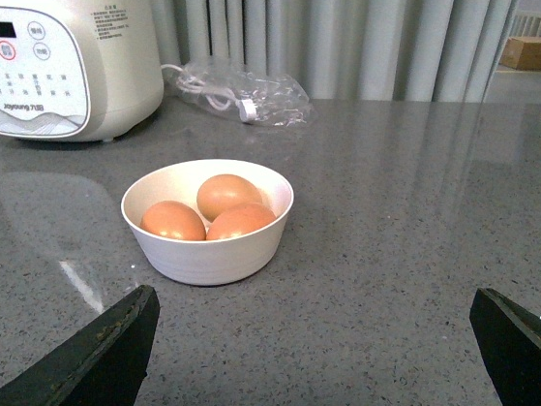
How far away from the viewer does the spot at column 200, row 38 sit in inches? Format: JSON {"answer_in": 25.2}
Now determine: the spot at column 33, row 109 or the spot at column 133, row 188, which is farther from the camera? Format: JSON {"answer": "spot at column 33, row 109"}
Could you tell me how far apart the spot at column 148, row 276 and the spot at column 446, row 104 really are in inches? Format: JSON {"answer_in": 23.9}
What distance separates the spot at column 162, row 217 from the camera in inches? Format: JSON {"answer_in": 10.1}
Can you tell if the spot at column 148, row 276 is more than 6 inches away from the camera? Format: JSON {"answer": true}
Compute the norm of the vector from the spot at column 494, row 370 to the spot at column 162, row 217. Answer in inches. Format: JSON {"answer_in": 8.3}
